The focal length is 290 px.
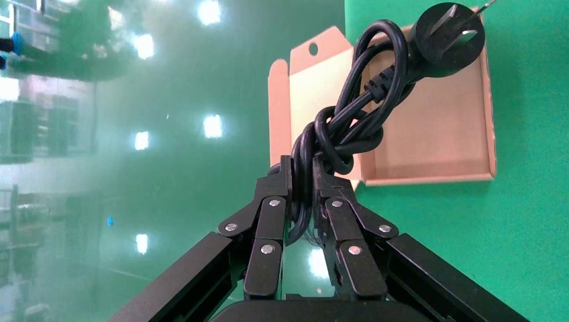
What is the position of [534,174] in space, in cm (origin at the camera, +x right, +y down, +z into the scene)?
(33.7, 1.4, 39.1)

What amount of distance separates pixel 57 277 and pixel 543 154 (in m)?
1.442

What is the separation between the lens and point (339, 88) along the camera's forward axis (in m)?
0.506

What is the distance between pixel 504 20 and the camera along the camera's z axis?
0.411m

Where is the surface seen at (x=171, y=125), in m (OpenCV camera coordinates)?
(-0.297, -0.103, 0.762)

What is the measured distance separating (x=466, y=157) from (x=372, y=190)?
149 mm

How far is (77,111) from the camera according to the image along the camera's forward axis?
39.84 inches

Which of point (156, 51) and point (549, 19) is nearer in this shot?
point (549, 19)

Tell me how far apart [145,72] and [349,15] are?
0.591 m

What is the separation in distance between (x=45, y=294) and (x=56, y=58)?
2.966 ft

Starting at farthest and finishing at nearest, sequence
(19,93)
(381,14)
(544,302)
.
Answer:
(19,93) → (381,14) → (544,302)

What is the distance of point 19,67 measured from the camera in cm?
126.2

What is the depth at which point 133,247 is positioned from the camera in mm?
843

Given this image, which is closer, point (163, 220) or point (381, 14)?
point (381, 14)

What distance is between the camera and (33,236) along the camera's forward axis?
118.3cm

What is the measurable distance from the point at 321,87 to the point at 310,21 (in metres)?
0.143

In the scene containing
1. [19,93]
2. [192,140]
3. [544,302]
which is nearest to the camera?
[544,302]

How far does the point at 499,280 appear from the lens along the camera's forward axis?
40.8cm

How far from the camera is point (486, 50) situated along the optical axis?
40.9 cm

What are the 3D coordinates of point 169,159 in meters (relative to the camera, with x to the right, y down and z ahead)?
(-0.304, -0.012, 0.765)

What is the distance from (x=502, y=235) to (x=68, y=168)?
126.0cm

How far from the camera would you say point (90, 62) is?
970mm

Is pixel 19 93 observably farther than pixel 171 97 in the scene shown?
Yes
